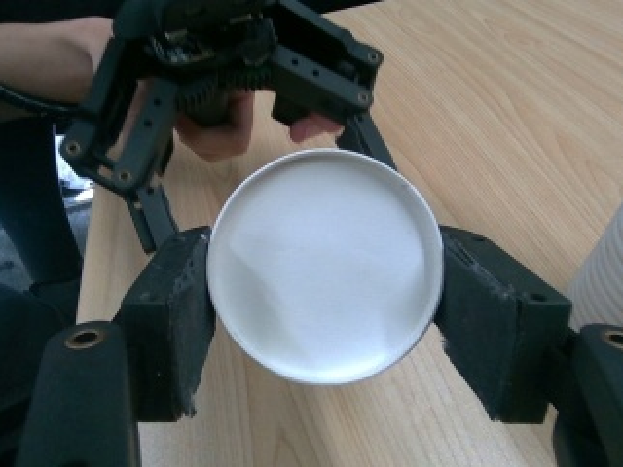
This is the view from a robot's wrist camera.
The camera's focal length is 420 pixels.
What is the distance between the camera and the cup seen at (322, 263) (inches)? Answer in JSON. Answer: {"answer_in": 3.7}
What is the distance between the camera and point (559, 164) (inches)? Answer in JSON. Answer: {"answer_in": 11.2}
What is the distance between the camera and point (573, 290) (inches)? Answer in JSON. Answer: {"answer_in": 7.7}
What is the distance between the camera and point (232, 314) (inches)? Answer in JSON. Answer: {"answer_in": 3.6}
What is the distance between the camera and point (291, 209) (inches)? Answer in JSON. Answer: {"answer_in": 3.7}
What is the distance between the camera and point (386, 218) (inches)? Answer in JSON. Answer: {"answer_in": 3.8}
